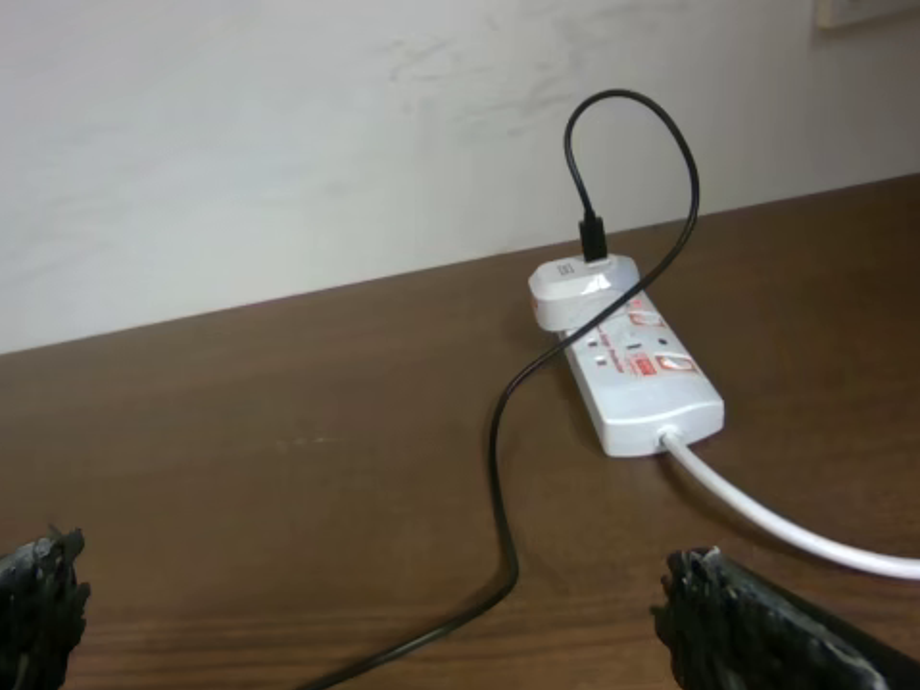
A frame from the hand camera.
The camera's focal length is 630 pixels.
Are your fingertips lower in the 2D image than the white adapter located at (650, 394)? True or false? True
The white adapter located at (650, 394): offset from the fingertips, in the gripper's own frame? Right: 148 millimeters, down: 96 millimeters, forward: 229 millimeters
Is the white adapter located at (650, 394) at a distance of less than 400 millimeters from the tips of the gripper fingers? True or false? True
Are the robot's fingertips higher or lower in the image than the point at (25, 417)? Lower
